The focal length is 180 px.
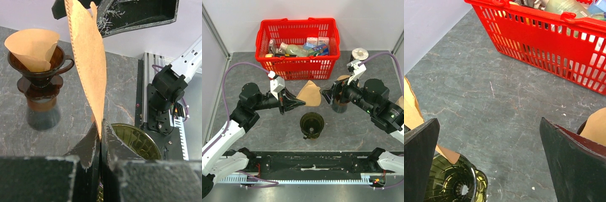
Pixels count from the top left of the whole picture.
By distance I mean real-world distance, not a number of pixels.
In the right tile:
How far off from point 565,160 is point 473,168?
19.9cm

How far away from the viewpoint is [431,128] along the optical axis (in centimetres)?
12.6

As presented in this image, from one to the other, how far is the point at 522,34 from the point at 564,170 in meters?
0.42

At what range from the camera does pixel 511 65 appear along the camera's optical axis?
0.62 meters

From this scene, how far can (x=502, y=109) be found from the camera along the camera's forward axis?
54.4cm

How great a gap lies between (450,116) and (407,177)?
497 millimetres

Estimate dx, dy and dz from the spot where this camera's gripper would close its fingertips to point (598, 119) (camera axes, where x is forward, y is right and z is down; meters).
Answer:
(0.098, 0.136, 0.006)

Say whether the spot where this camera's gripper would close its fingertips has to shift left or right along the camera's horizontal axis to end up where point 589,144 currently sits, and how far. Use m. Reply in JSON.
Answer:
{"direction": "right", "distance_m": 0.055}

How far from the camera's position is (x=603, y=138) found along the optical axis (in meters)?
0.27

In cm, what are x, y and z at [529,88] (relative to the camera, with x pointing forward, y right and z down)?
(56.1, 7.3, -3.9)

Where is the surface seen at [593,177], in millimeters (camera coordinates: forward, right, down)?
(75, 35, 31)

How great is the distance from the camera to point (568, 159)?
98mm

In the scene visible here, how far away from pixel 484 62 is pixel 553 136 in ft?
1.85

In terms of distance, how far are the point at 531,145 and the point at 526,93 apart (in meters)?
0.16

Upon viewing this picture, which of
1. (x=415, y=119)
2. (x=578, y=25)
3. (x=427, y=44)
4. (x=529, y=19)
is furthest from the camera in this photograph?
(x=427, y=44)

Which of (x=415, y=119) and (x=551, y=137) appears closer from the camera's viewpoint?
(x=551, y=137)

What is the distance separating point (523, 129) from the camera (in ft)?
1.64

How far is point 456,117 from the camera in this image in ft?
1.85

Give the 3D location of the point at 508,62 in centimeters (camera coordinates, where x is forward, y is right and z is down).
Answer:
(62.6, 1.1, -13.1)

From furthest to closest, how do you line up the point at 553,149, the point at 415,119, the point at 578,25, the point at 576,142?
the point at 578,25 → the point at 415,119 → the point at 553,149 → the point at 576,142

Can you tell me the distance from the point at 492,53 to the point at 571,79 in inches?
11.59

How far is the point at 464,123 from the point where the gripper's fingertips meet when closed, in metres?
0.42

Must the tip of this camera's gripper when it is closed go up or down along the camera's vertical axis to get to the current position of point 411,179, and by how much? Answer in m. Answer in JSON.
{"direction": "down", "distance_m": 0.025}

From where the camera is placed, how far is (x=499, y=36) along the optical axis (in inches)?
21.37

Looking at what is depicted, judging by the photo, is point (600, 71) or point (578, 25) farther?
point (600, 71)

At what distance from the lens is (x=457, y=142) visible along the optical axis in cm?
52.2

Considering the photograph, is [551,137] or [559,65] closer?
[551,137]
